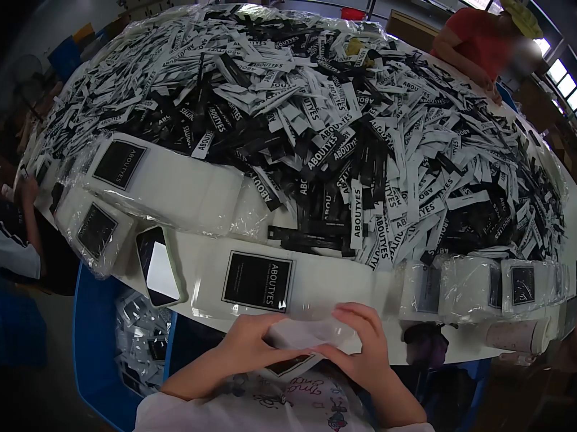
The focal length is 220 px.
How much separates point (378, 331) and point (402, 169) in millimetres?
300

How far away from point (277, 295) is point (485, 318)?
16.36 inches

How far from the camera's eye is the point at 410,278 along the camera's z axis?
34.9cm

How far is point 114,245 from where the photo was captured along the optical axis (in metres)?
0.32

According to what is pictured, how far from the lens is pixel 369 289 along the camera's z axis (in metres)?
0.34

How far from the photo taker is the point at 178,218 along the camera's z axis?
0.34 metres

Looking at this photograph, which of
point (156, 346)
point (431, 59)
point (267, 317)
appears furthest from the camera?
point (431, 59)

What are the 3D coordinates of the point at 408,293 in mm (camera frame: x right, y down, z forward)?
(214, 141, 337)

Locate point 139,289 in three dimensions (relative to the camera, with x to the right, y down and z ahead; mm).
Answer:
(-296, 142, 345)

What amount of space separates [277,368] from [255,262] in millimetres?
181

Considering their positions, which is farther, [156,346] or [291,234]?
[156,346]

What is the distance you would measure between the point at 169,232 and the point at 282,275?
232 mm

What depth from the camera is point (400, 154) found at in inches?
14.83

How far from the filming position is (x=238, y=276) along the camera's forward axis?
0.34 metres

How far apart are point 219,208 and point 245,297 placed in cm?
15.0

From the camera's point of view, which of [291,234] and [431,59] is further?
[431,59]

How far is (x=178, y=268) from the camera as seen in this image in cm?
37.2

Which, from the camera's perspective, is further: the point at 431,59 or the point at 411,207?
the point at 431,59

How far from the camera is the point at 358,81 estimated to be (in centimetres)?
44.3

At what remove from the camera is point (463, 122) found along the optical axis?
0.40 m

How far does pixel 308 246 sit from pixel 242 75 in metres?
0.38

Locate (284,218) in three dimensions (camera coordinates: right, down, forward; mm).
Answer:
(-7, 4, 403)

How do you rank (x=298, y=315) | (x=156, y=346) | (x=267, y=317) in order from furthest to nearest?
(x=156, y=346), (x=298, y=315), (x=267, y=317)
